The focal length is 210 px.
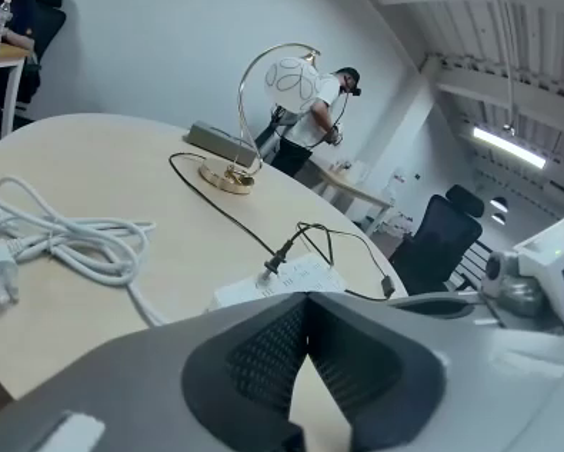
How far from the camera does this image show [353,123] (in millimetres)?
2305

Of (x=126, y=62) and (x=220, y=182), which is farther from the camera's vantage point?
(x=126, y=62)

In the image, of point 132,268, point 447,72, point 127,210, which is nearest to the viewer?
point 132,268

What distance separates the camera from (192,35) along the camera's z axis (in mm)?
1122

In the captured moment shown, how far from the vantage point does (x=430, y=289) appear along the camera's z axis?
1195 millimetres

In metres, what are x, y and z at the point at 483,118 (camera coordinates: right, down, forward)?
(3.645, -1.860, 2.592)

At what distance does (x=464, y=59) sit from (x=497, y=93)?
0.643m

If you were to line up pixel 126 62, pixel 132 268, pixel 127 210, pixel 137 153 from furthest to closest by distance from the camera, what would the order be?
pixel 126 62, pixel 137 153, pixel 127 210, pixel 132 268

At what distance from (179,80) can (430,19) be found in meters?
2.745

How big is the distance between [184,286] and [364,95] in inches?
105.14

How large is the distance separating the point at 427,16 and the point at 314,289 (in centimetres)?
306.8

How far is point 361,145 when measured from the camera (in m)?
2.591

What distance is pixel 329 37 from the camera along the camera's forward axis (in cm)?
150.9

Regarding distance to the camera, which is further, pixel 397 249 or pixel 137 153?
pixel 397 249

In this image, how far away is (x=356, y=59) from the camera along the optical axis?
175.6 cm

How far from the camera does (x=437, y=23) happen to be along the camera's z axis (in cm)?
139.4

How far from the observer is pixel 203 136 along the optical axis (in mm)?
620

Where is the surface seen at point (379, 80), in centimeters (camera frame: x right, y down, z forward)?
(114.4, -173.3, 205.6)

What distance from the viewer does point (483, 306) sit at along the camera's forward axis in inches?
4.37

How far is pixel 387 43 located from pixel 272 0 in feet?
4.960

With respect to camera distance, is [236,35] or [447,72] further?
[447,72]

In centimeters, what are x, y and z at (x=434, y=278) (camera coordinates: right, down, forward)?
(109.4, 42.0, 134.8)

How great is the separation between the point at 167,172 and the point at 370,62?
252.8 cm
